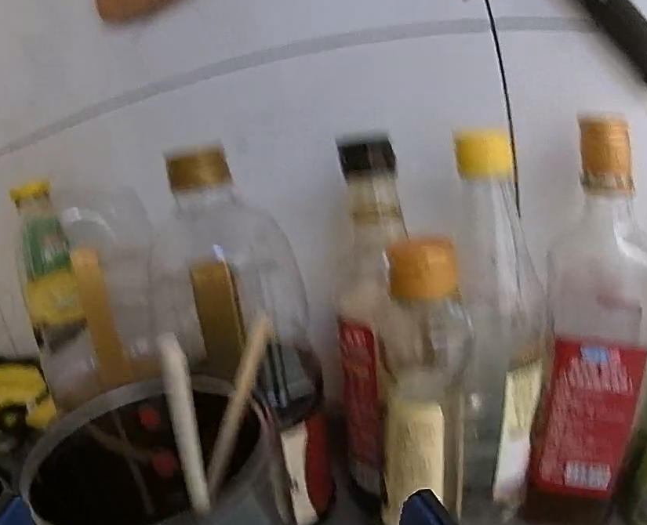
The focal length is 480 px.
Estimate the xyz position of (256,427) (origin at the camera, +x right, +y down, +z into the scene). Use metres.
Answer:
(-0.025, 0.063, 0.177)

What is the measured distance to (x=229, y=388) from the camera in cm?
19.9

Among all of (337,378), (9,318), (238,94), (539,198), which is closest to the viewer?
(539,198)

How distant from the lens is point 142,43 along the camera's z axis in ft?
1.115

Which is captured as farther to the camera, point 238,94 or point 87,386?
point 238,94

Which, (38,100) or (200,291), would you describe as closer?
(200,291)

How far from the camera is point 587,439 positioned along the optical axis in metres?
0.249

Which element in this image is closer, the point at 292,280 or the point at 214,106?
the point at 292,280

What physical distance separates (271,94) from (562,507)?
0.341 m

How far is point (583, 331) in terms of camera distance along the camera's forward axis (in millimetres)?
242

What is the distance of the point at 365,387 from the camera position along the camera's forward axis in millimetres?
282

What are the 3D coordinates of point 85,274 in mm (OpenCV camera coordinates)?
(-145, 4, 272)

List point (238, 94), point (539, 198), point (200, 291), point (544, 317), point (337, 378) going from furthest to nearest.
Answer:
1. point (337, 378)
2. point (238, 94)
3. point (539, 198)
4. point (544, 317)
5. point (200, 291)

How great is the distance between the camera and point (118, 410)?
200mm

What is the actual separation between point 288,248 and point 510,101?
0.549 ft

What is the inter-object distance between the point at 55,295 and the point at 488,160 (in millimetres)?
359

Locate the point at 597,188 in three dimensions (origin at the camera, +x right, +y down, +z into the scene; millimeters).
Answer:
(147, -46, 227)

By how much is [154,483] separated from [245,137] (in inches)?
9.53

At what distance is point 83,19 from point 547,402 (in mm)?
451

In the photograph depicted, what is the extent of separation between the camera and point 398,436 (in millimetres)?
241

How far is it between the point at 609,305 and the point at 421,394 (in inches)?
4.76

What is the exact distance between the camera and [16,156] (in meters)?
0.428

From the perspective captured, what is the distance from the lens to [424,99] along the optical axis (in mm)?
291
